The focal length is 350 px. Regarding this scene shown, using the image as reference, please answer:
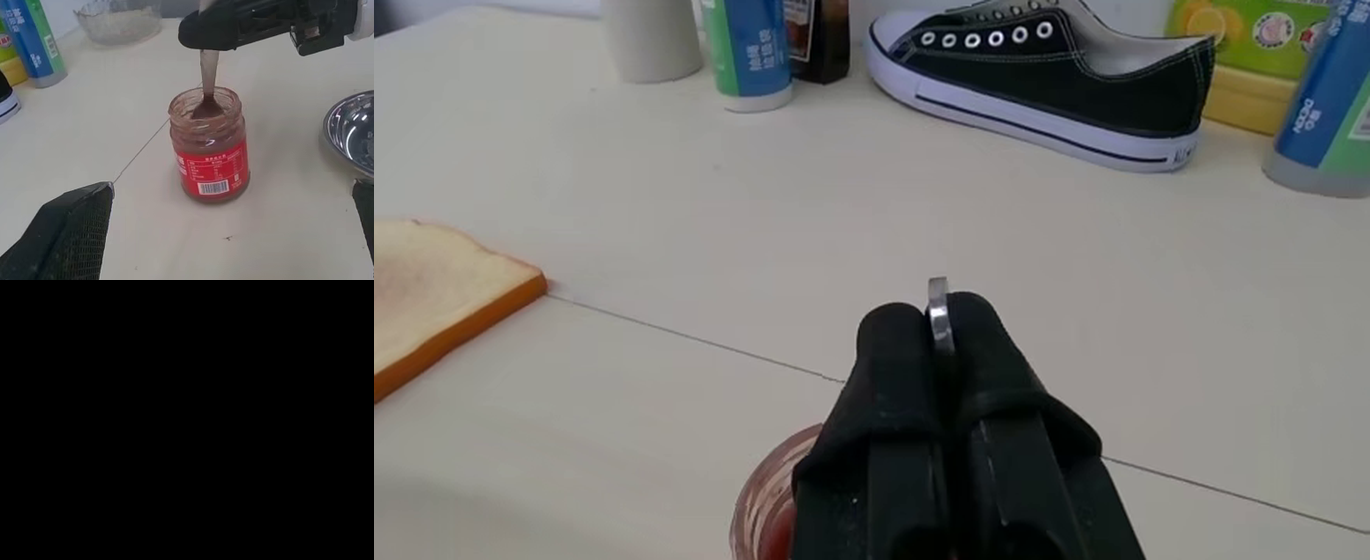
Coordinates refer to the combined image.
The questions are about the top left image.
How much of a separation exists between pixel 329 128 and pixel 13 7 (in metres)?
0.454

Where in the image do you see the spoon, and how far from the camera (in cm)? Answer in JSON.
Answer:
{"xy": [208, 81], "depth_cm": 26.3}

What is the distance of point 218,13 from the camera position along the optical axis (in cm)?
22.2

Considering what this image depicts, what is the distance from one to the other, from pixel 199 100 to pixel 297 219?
0.119m

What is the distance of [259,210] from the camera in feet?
0.903

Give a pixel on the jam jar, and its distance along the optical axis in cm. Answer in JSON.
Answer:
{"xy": [210, 154], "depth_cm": 25.6}

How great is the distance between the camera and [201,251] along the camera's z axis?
0.829 feet

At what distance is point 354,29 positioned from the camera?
20.8cm

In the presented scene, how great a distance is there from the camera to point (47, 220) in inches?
2.79

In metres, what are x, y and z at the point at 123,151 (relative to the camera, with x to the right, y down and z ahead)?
(-0.068, 0.013, 0.378)

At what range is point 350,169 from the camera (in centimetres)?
29.3

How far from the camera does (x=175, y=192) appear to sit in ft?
1.020

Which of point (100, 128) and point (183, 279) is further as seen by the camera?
point (100, 128)

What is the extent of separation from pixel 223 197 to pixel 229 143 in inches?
2.00

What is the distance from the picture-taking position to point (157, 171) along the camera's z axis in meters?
0.340

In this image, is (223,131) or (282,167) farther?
(282,167)

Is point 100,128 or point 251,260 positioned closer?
point 251,260

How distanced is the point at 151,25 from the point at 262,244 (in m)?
0.533

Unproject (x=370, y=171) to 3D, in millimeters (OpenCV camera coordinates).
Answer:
(141, 24, 257)
